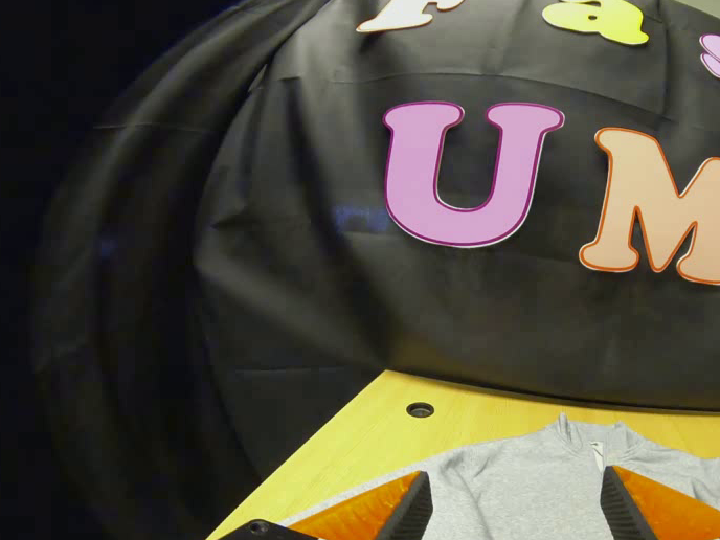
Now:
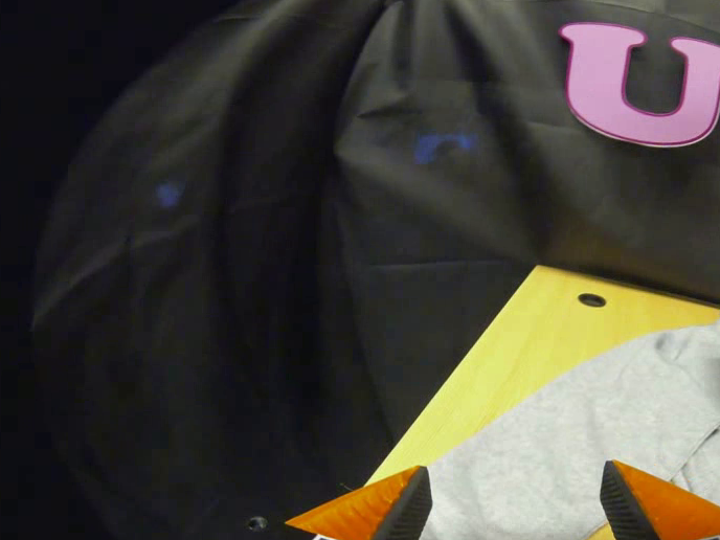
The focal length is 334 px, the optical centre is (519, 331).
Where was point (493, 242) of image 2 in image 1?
[339, 349]
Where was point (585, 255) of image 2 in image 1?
[424, 362]
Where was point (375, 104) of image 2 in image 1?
[224, 213]
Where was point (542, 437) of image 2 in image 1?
out of view
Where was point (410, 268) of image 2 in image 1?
[266, 375]
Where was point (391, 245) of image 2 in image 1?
[248, 354]
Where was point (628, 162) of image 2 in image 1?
[445, 266]
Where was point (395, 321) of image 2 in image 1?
[262, 421]
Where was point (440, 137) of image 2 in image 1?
[278, 247]
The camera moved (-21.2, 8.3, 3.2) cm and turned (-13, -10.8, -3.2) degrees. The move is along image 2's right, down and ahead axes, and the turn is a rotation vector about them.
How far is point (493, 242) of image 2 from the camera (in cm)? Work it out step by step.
Match in image 1: (339, 349)
Lens distortion: too large to triangulate
Estimated depth ≈ 64.4 cm
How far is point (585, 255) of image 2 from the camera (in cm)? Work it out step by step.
Match in image 1: (424, 362)
Lens distortion: too large to triangulate
Estimated depth ≈ 66.4 cm
